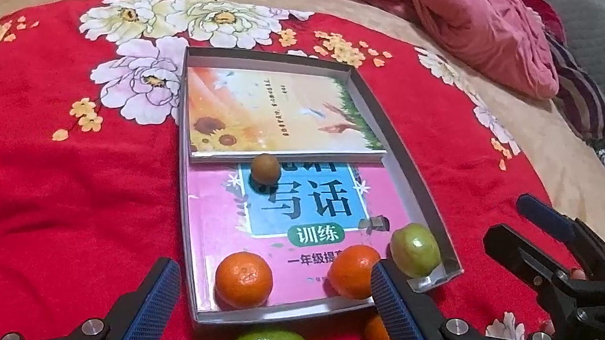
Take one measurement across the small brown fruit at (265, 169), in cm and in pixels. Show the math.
True size ≈ 2.7 cm
Opposite edges: (265, 154), (265, 186)
Size in pixels = 186 - 154 = 32 px
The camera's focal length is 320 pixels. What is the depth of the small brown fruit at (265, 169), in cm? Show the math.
Distance from the camera = focal length · true size / size in pixels = 320 · 2.7 / 32 = 27.0 cm
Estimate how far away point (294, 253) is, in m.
0.243
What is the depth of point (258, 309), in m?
0.200
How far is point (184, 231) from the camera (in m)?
0.199
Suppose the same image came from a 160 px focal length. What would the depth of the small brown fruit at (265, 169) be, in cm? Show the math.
Distance from the camera = focal length · true size / size in pixels = 160 · 2.7 / 32 = 13.5 cm
